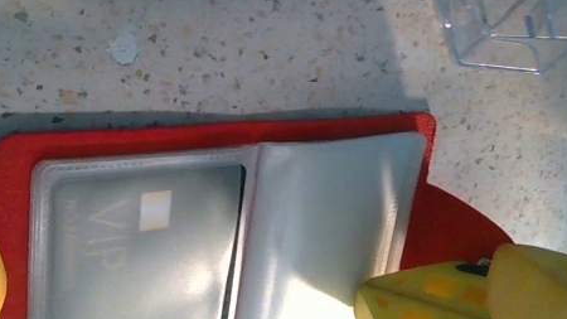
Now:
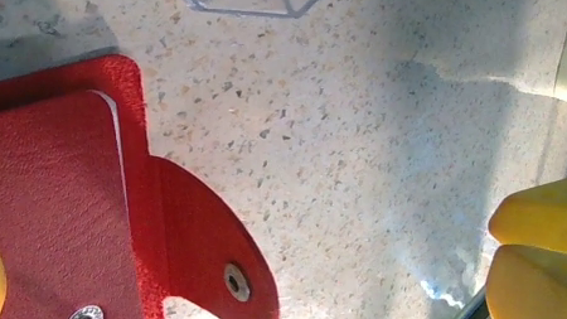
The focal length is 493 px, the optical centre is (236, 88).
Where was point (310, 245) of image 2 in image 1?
hidden
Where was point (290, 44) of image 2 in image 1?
[505, 96]
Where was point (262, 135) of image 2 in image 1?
[478, 162]
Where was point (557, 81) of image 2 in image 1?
out of view
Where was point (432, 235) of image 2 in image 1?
out of view
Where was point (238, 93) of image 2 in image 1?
[468, 127]
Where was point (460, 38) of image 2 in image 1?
out of view
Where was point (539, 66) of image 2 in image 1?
out of view
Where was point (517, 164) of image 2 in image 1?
out of view
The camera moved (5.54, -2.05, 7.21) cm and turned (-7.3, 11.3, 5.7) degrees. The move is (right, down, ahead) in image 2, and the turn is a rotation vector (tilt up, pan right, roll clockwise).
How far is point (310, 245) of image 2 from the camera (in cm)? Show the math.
Match in image 1: hidden, so can't triangulate
Depth by eye ≈ 20.5 cm
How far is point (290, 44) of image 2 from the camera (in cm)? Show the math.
Match in image 1: (505, 96)
Lens distortion: small
Corrected for the turn = (505, 96) rotated by (7.3, -11.3, -5.7) degrees = (388, 14)
Shift in x = 388 - 290 = 98 px
Pixels from centre = 388 - 236 = 152 px
Depth = (focal length × move right - pixels from centre × move ahead) / shift = (493 × 5.54 - 152 × 7.21) / 98 = (2731.22 - 1095.92) / 98 = 1635.3 / 98 = 16.7 cm
